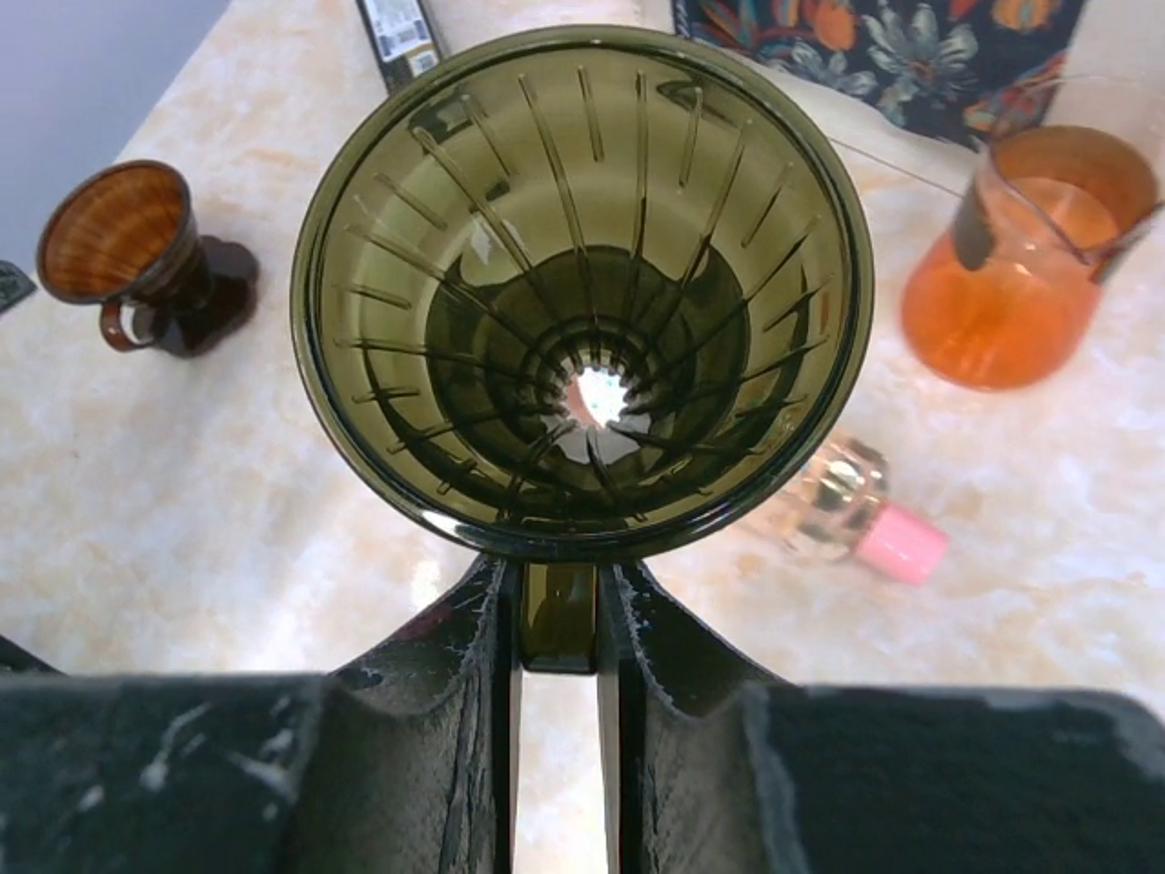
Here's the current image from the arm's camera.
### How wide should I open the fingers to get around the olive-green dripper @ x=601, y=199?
9.9 cm.

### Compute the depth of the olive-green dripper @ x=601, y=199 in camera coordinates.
15.4 cm.

